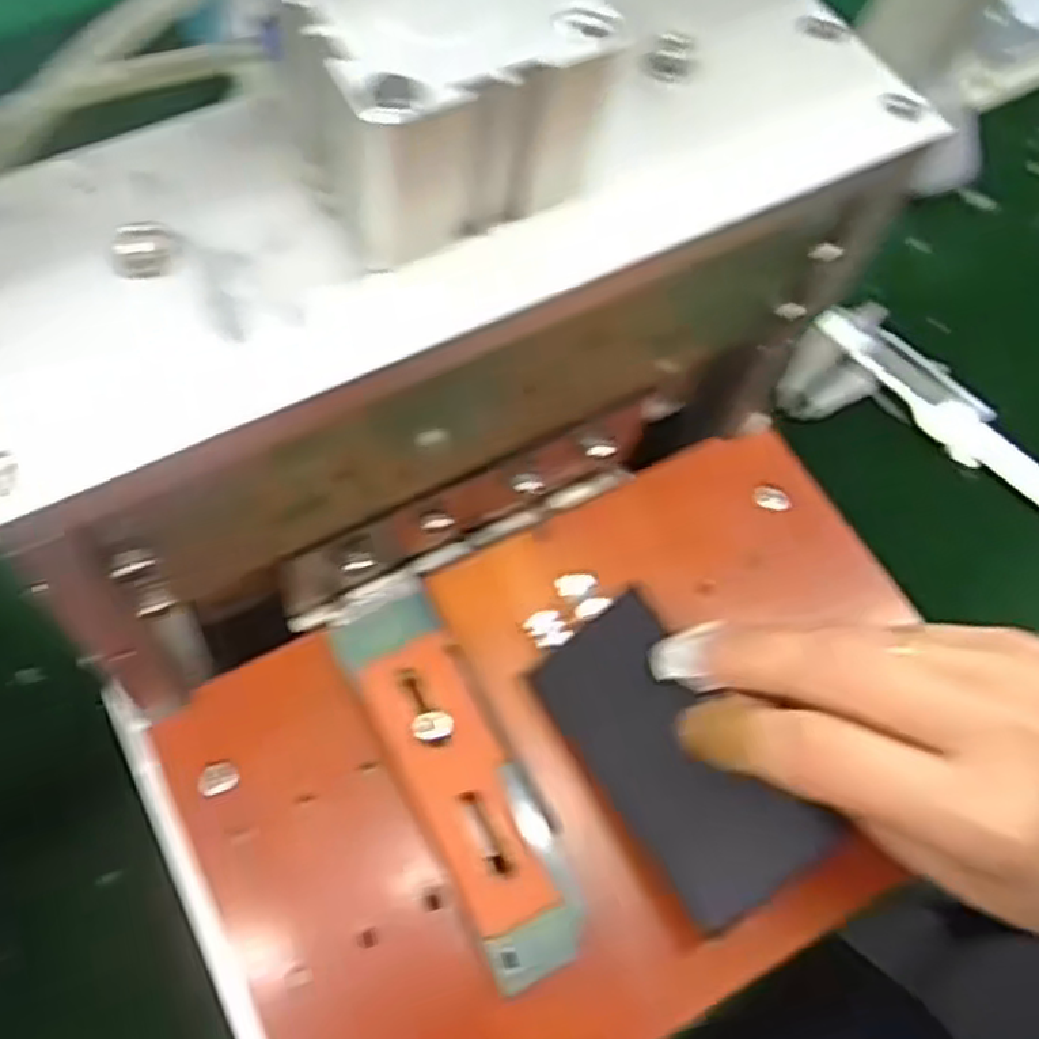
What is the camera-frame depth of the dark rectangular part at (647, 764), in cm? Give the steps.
Edges: (581, 625), (781, 890)
Physical span across the view ≈ 9.3 cm
Span in pixels = √((781 - 581)² + (890 - 625)²) = 332 px
Focal length ≈ 990 px
Distance from the camera = focal length · physical span / span in pixels = 990 · 9.3 / 332 = 27.7 cm
